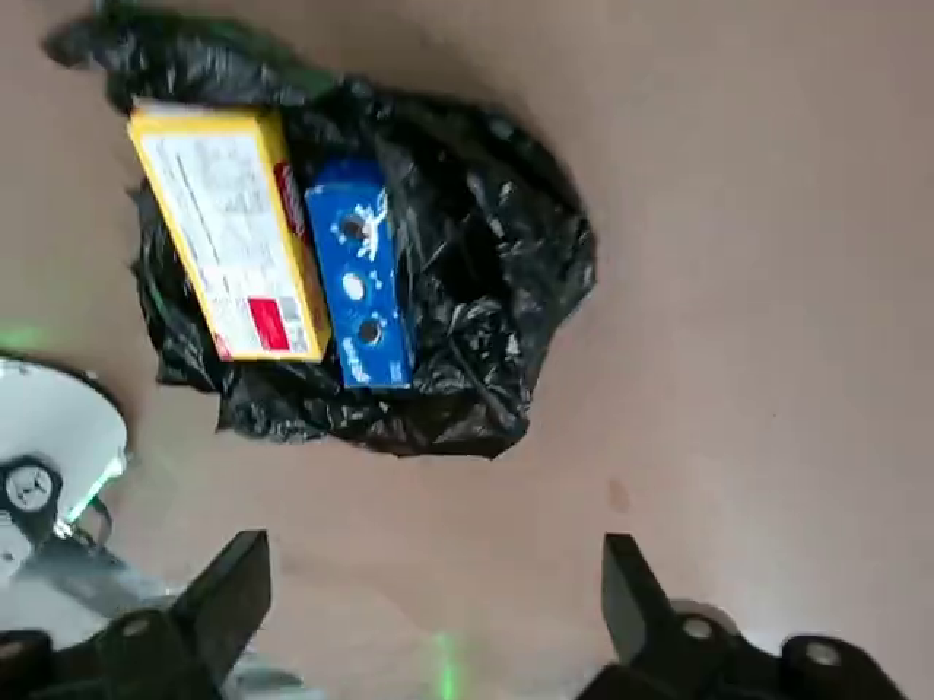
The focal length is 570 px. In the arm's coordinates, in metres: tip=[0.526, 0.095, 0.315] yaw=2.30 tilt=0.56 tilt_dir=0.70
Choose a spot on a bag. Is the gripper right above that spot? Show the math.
Bag: at (482, 263)
Spot straight below the gripper: (466, 197)
Error right in the image: about 0.009 m
Error up in the image: about -0.041 m
Image right, in the arm's axes = (cos(yaw), sin(yaw)) = (cos(2.30), sin(2.30)) = (-0.666, 0.746)
Image up, in the arm's axes = (-sin(yaw), cos(yaw)) = (-0.746, -0.666)
Move = error right * image right + error up * image up = 0.009 * (-0.666, 0.746) + (-0.041) * (-0.746, -0.666) = (0.025, 0.034) m
Target = tip + move = (0.526, 0.095) + (0.025, 0.034) = (0.551, 0.129) m
Distance to move = sqrt(0.025^2 + 0.034^2) = 0.042 m
Lined up (within 0.02 m)? 0.042 >= 0.02, so no
